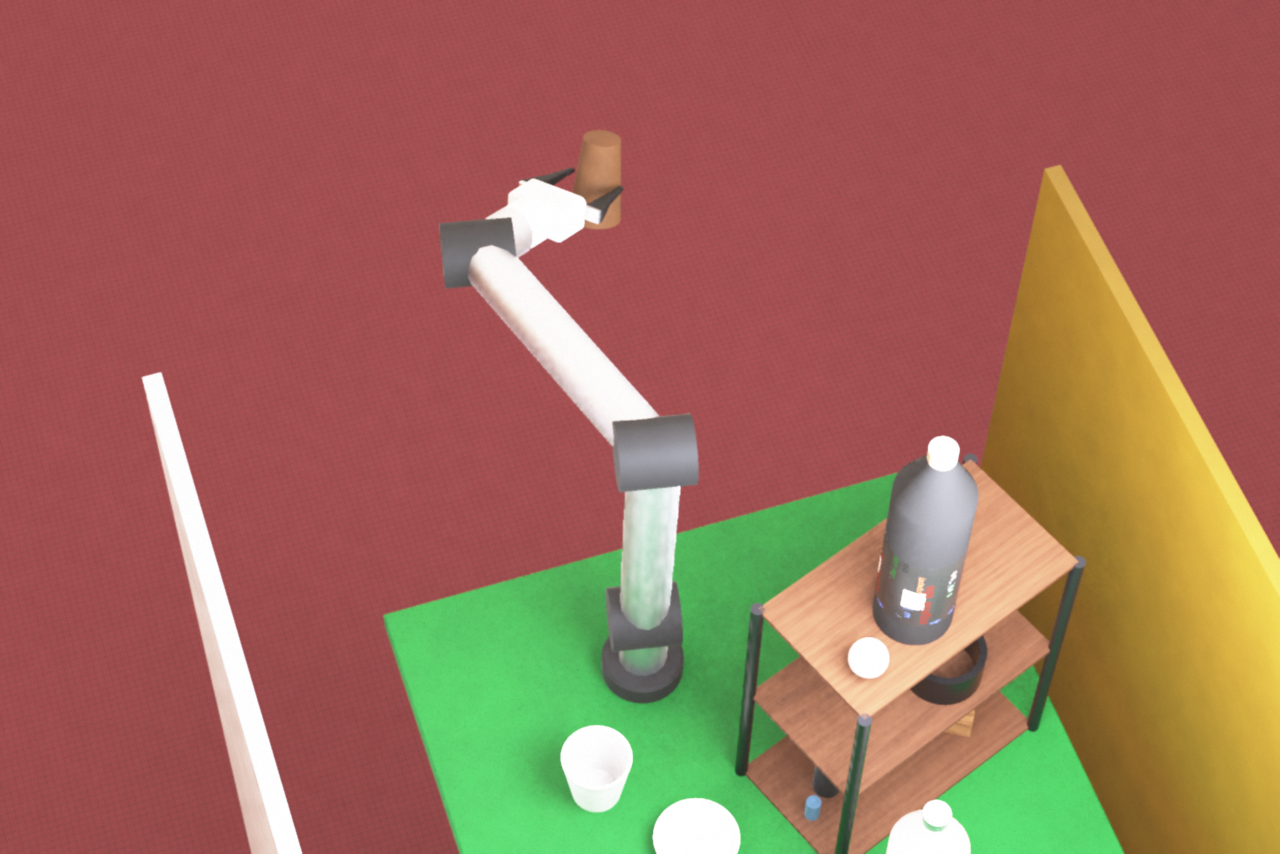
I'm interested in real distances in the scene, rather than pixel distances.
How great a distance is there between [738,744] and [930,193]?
6.569ft

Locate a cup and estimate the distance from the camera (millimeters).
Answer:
(599, 173), 3263 millimeters

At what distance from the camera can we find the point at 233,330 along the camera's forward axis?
15.619ft

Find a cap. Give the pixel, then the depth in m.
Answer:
[812, 808], 3.175 m

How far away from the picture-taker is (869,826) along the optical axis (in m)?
3.198

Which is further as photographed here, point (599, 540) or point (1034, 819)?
point (599, 540)

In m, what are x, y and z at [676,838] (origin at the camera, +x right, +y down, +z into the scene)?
(0.043, 0.485, 3.186)

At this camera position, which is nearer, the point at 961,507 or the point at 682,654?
the point at 961,507

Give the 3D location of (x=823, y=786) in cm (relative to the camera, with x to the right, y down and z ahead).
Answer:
(21.7, 42.5, 319.6)

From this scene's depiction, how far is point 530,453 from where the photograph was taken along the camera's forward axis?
181.94 inches

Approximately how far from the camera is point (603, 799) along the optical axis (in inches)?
124.77

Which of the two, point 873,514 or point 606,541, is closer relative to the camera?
point 873,514

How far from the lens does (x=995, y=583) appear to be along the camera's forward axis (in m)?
2.957

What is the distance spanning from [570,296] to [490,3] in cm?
73.1

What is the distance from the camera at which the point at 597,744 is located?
320.0 cm

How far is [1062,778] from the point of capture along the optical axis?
10.644 feet

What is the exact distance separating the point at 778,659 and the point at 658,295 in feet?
5.196

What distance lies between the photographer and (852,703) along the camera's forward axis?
9.413 feet

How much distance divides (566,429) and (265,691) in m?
0.704
